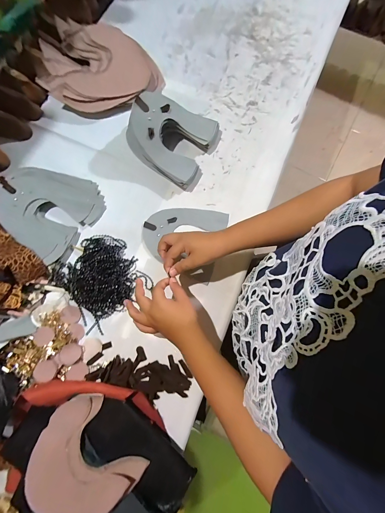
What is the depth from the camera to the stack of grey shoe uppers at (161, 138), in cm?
47.7
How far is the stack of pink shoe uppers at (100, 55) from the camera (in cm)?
53.0
